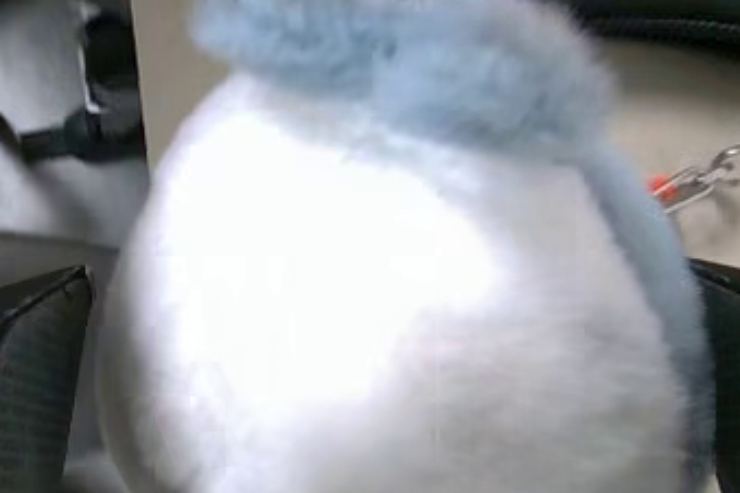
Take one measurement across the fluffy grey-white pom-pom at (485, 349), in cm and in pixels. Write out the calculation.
True size ≈ 6.3 cm
Opposite edges: (130, 240), (712, 420)
Size in the image = √((712 - 130)² + (420 - 240)²) = 609 px
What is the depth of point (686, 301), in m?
0.087
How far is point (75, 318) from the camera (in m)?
0.099
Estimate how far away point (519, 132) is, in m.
0.075
